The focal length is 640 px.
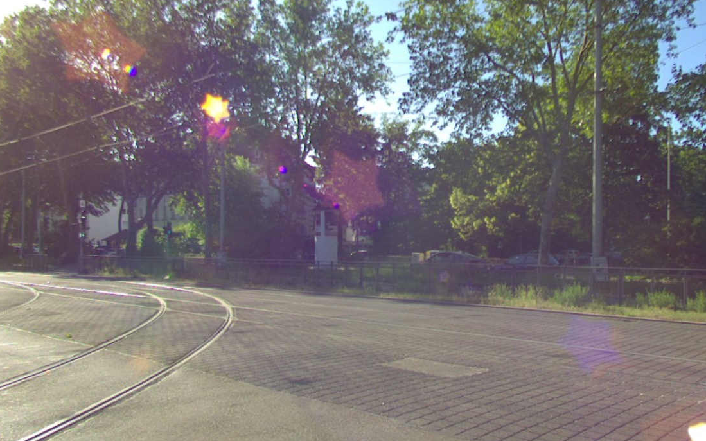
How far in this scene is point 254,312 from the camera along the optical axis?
535 inches

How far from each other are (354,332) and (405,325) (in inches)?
49.1

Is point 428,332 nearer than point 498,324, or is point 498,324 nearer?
point 428,332

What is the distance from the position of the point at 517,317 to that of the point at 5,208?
82.8 metres

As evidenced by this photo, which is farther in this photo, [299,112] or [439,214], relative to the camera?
[439,214]

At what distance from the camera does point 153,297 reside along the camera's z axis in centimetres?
1816

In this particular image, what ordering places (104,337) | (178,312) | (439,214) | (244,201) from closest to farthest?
1. (104,337)
2. (178,312)
3. (439,214)
4. (244,201)

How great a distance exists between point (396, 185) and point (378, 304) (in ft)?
146

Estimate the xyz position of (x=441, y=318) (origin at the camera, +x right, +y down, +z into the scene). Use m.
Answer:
(1.69, 1.82, 12.14)

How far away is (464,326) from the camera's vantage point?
10.9 meters

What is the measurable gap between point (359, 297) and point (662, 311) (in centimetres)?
799

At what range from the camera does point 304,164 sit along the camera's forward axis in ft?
124

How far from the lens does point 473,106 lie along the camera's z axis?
30006mm

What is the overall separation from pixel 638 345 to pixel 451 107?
84.8 ft

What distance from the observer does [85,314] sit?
13289 mm

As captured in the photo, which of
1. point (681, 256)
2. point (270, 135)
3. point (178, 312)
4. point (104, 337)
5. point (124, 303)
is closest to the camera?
point (104, 337)

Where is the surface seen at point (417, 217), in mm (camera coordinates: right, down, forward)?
(7033, -319, 68573)

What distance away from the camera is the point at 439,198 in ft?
186

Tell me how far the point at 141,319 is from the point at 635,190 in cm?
3948

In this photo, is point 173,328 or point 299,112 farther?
point 299,112

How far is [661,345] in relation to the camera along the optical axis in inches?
340

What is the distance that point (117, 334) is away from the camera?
402 inches

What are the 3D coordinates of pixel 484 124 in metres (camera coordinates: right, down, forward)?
(6.97, -4.94, 33.60)
